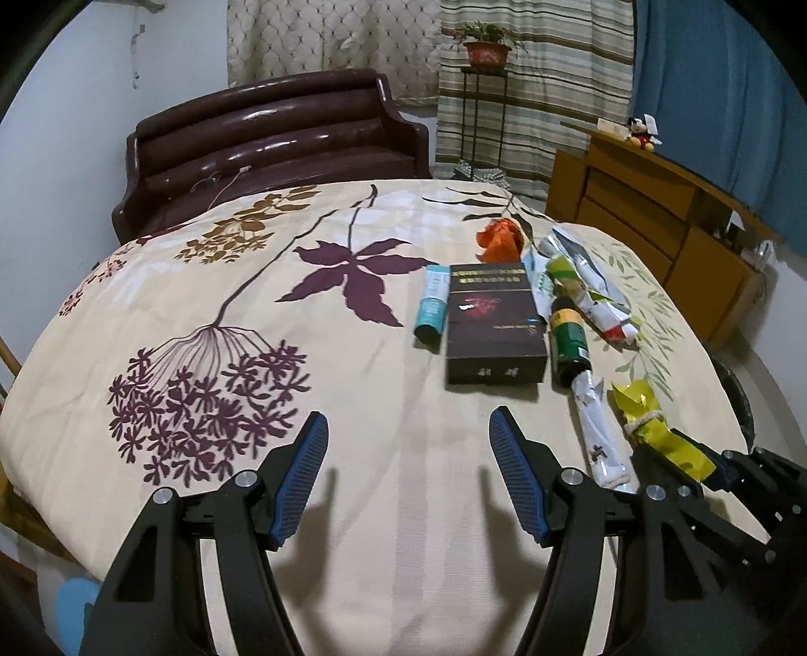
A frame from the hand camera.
Hey, how wide's the dark maroon cigarette box? Give it in centimetres. Answer in JSON.
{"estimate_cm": 5.8}
please estimate depth for the floral bedspread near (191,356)
Give it in centimetres. Answer in JSON.
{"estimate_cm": 18.3}
How far away from the viewer does the dark maroon cigarette box sit? Give it in centimetres. Answer in JSON.
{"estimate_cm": 16.4}
